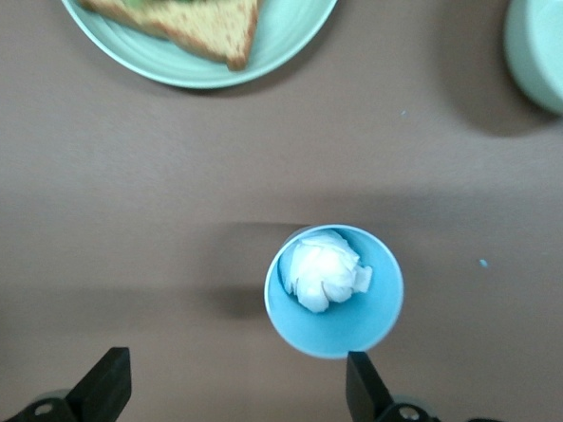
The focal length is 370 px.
### 0.05 metres forward along the gripper axis — would that still leave it short of the crumpled white wad at pixel 324,274?
Yes.

### 0.2 metres forward along the gripper axis — would that still leave it short of the paler blue cup at pixel 335,329?
No.

### hand lined up w/ the crumpled white wad at pixel 324,274 to within 0.03 metres?
No.

### Would you say the paler blue cup at pixel 335,329 is left or right of the gripper?
Right.

